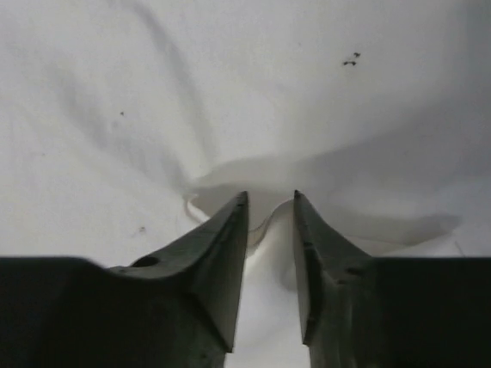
You're trying to reach the white cloth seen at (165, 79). Move left or right?

left

So how far away from us is the white cloth in this picture? [cm]

18.8 centimetres

